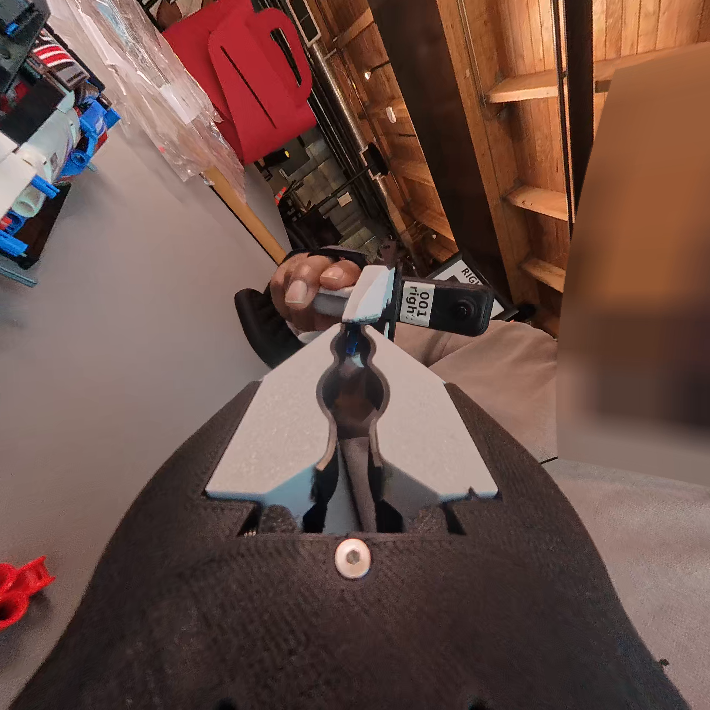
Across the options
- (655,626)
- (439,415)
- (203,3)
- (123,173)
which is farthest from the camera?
(203,3)

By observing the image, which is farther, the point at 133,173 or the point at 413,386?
the point at 133,173

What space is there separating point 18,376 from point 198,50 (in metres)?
0.96

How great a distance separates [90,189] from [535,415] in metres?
0.43

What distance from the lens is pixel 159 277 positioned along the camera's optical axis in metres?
0.24

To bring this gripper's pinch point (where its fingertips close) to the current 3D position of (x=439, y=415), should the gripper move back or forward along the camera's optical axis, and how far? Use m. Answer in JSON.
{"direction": "back", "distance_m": 0.069}

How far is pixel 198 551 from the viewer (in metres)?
0.05

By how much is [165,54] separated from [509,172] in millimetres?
4804

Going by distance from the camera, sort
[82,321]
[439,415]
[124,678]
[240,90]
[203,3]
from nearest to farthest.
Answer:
1. [124,678]
2. [439,415]
3. [82,321]
4. [240,90]
5. [203,3]

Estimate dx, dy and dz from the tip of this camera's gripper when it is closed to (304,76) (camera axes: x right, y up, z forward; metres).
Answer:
(-0.132, 0.716, 0.629)

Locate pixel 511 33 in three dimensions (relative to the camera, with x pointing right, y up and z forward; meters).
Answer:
(1.556, 3.187, 2.953)

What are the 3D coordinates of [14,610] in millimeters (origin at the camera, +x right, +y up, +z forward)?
(-91, -68, 79)

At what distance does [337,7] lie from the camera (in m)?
4.79

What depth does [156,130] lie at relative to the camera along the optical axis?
14.15 inches

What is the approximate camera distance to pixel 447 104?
3.49 metres

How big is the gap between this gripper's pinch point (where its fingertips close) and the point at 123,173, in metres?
0.31

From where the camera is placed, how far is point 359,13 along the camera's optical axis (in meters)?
4.42

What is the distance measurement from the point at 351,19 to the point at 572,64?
4.26 meters

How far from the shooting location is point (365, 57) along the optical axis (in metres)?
4.99

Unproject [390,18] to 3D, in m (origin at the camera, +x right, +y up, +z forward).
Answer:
(0.376, 3.583, 3.173)

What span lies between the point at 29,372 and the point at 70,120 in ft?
0.48

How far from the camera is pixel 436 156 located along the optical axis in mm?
3961

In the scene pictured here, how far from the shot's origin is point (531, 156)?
3682mm

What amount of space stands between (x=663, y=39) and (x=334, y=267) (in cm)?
354.6

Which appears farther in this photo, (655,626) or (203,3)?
(203,3)

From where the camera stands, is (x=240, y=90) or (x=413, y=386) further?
(x=240, y=90)

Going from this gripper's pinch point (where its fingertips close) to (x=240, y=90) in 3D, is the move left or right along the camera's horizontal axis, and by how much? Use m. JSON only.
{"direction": "left", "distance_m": 0.288}
